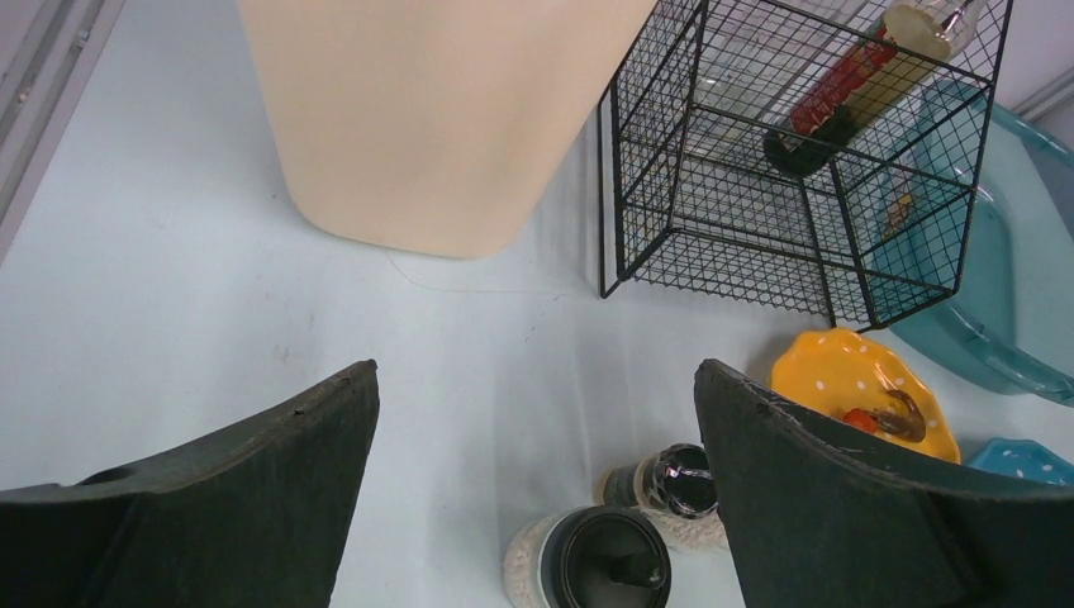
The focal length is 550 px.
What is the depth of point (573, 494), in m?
0.384
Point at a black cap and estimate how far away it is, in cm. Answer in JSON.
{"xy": [606, 564], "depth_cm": 26.1}
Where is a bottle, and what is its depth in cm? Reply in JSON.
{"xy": [930, 25], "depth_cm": 40.6}
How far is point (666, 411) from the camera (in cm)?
43.3
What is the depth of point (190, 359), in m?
0.347
